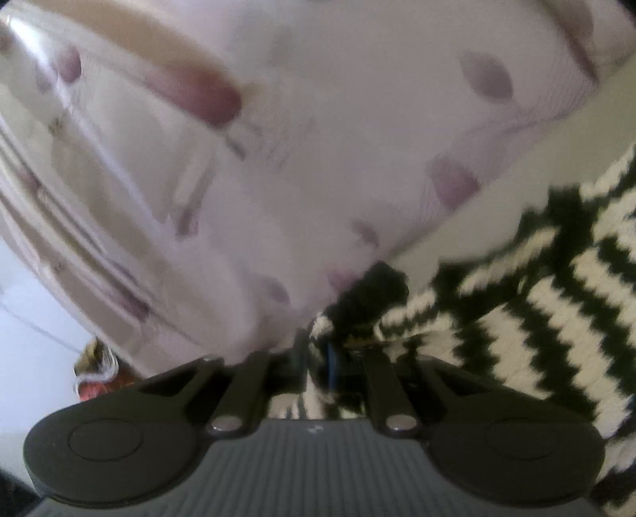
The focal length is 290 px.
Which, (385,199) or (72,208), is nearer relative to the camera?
(385,199)

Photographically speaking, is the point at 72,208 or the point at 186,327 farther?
the point at 186,327

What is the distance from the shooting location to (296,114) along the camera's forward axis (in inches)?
13.00

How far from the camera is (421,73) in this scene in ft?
0.903

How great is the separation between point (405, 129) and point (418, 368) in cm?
32.9

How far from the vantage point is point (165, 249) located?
22.29 inches

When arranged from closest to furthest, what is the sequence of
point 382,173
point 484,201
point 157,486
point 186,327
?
1. point 157,486
2. point 484,201
3. point 382,173
4. point 186,327

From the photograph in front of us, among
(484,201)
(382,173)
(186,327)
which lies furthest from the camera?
(186,327)

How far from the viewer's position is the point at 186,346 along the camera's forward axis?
74.4cm

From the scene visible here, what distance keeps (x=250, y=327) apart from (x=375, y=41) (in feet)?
2.000

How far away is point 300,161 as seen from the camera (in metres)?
0.373

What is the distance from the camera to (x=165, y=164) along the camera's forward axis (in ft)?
1.492

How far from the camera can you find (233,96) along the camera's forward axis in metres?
0.308

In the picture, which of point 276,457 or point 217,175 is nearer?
point 276,457

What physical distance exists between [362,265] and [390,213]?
0.118 m

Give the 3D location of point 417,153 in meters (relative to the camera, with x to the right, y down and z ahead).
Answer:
(0.133, -0.145, 0.344)

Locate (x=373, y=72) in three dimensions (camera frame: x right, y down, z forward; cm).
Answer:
(7.0, -22.7, 28.8)

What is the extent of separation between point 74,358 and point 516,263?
5.878 ft

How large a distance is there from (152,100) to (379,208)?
0.383m

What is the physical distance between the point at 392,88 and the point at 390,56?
0.041m

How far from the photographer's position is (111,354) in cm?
90.4

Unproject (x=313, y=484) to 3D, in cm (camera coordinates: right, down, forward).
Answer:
(0.0, 3.6, 4.0)

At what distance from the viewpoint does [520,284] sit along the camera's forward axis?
0.196 metres
